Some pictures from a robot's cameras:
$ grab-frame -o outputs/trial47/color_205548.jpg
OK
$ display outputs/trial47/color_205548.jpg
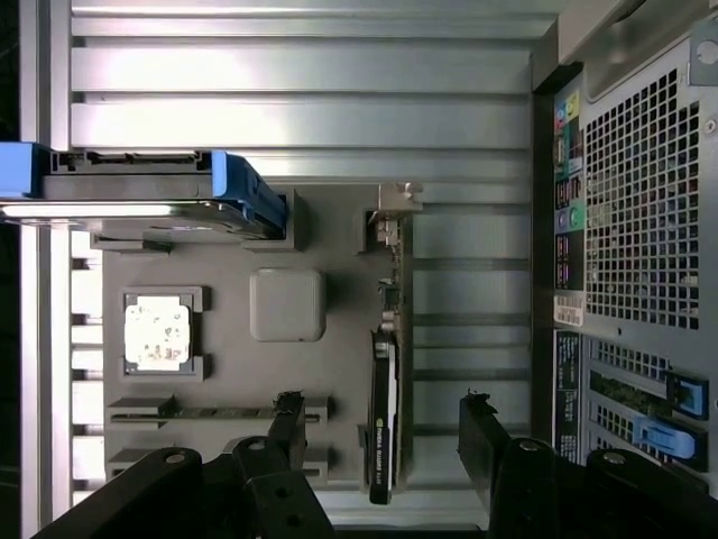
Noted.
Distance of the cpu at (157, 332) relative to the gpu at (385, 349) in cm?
16 cm
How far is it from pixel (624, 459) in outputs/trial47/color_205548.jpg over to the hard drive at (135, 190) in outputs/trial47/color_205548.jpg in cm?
17 cm
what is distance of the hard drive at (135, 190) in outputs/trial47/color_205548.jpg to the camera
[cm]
16 cm
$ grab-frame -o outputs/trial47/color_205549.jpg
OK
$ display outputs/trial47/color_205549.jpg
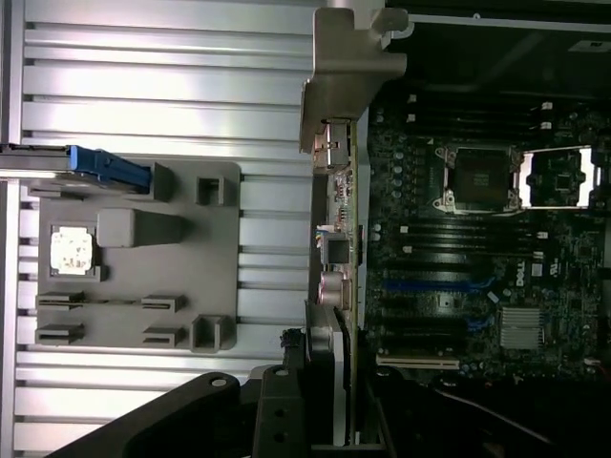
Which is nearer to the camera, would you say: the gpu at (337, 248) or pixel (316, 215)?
The gpu at (337, 248)
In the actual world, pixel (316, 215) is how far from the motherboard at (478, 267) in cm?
18 cm
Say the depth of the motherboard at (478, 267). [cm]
40 cm
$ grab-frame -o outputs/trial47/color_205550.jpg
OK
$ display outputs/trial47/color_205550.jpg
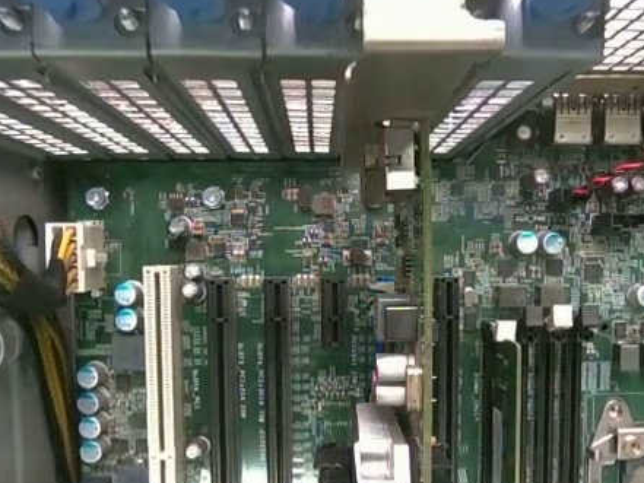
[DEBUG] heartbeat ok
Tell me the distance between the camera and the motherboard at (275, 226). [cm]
21 cm
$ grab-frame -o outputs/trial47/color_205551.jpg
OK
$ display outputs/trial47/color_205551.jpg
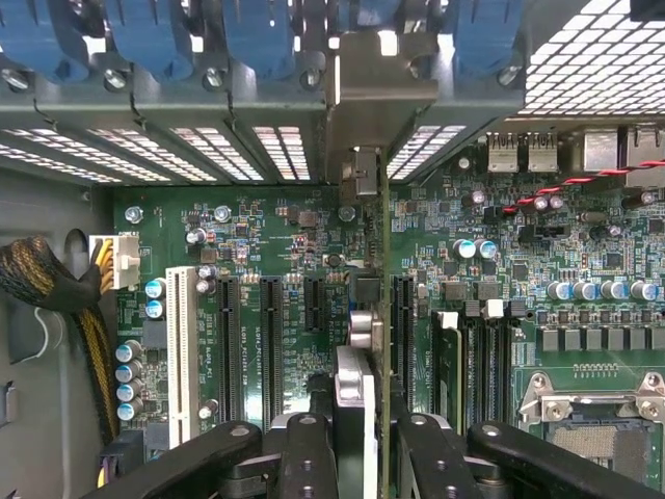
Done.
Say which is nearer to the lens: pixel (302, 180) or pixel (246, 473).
Pixel (246, 473)
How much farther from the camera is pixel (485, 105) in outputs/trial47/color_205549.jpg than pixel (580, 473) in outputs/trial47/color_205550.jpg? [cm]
19 cm
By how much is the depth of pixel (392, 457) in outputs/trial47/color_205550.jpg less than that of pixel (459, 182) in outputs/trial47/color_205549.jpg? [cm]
28 cm
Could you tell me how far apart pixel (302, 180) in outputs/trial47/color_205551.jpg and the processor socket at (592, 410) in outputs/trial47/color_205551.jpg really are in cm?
18 cm
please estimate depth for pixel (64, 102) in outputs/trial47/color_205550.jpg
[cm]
14 cm
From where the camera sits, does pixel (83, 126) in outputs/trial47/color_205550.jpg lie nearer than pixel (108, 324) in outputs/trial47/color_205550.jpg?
Yes
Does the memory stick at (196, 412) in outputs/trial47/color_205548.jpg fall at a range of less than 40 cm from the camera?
Yes
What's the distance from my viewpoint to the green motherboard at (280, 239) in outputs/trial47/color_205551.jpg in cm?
19 cm
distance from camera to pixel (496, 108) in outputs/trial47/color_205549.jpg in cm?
40 cm
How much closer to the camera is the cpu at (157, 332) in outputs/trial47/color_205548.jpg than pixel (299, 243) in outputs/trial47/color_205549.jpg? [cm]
13 cm
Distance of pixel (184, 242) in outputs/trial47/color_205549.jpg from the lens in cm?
41 cm
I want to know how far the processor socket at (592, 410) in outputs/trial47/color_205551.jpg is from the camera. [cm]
20 cm
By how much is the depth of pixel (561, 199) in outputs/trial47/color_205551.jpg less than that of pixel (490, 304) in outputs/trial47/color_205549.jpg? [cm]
22 cm
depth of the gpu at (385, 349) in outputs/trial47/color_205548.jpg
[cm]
24 cm
